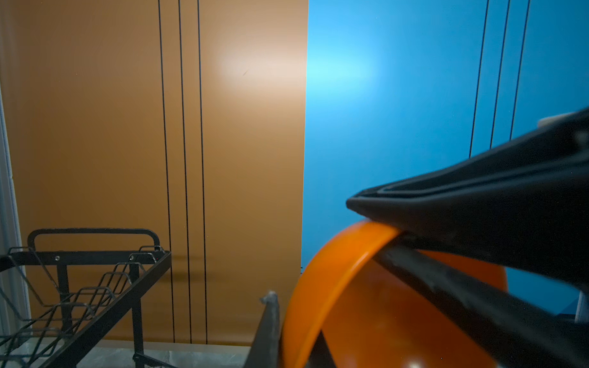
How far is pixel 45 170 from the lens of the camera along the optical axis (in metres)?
0.428

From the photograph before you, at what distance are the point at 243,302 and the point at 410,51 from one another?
22.59 inches

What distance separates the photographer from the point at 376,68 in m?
0.408

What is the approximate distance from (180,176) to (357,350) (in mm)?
417

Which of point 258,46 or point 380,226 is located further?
point 258,46

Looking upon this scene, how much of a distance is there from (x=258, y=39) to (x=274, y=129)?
15.6 cm

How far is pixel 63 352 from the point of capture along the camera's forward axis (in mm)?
142

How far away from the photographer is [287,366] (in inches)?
2.37

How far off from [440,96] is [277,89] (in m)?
0.310

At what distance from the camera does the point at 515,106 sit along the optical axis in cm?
41.7

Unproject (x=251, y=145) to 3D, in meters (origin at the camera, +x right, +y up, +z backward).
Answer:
(-0.086, 0.071, -0.424)

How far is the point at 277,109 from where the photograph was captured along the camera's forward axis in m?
0.416

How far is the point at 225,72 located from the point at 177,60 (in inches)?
3.66

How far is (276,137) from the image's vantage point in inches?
16.62

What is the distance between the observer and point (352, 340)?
128mm

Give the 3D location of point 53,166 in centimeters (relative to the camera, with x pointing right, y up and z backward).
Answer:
(-49.2, 3.2, -42.7)

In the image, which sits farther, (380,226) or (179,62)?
(179,62)

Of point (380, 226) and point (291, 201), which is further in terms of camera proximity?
point (291, 201)

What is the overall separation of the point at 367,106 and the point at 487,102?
0.742 feet

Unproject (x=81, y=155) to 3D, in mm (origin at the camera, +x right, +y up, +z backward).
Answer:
(-431, 54, -424)

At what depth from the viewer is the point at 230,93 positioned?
0.412 meters
